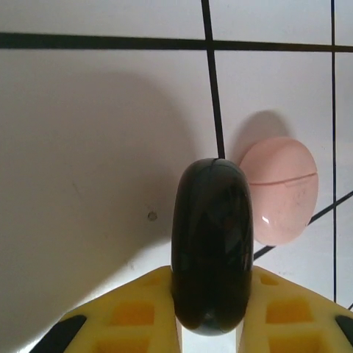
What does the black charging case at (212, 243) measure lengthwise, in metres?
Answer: ~0.045 metres
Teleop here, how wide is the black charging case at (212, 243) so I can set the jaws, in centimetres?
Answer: ~1.9 centimetres
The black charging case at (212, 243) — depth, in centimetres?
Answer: ~6.5 centimetres
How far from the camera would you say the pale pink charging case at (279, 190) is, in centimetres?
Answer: ~12.0 centimetres
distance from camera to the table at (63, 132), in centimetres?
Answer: ~8.4 centimetres
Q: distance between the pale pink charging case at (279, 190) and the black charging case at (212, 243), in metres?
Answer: ~0.064 metres
